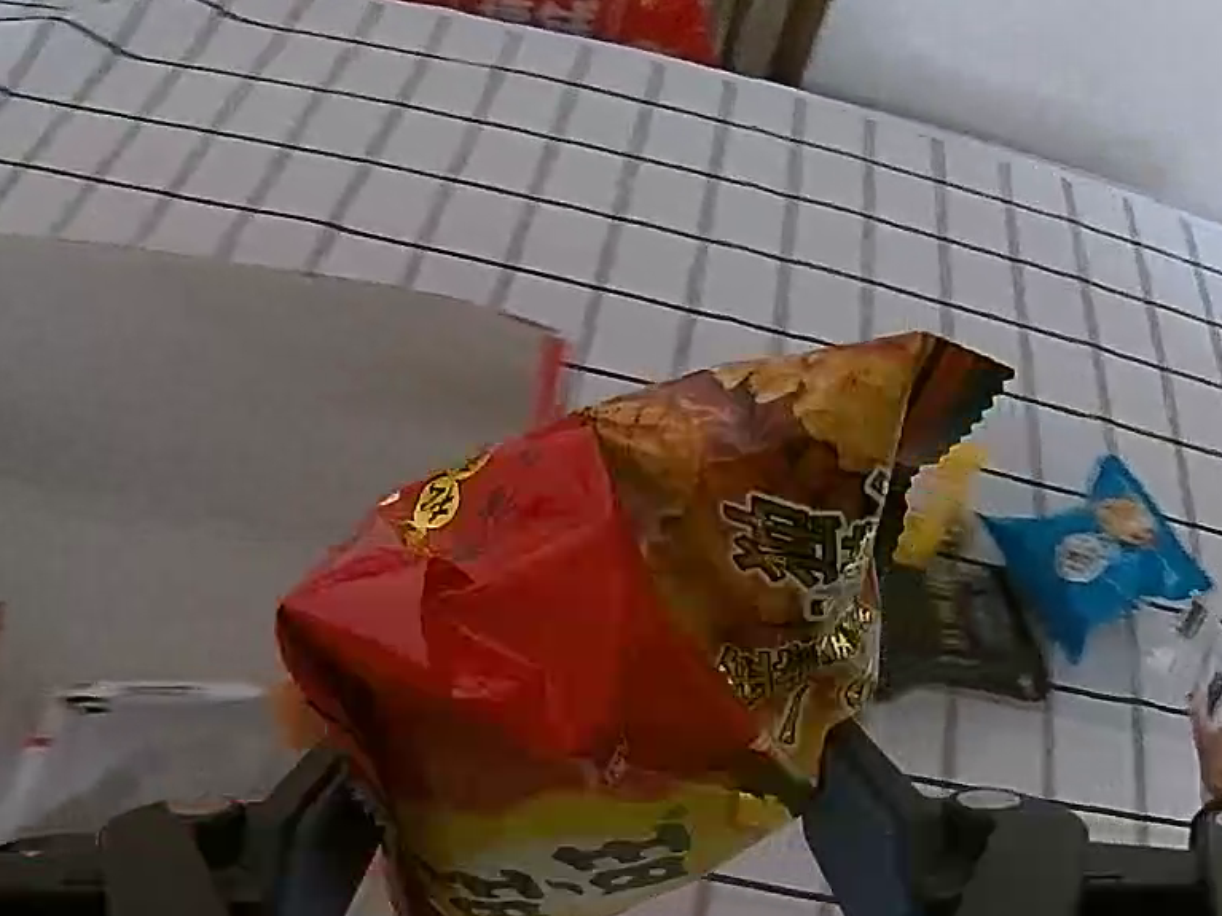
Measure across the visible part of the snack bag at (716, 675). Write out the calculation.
True size ≈ 5.2 cm
Edge pixels: (597, 406), (782, 823)
Size in the image = sqrt((782 - 597)^2 + (823 - 406)^2) = 456 px
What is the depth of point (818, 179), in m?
0.55
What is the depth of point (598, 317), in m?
0.47
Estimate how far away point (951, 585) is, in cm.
37.6
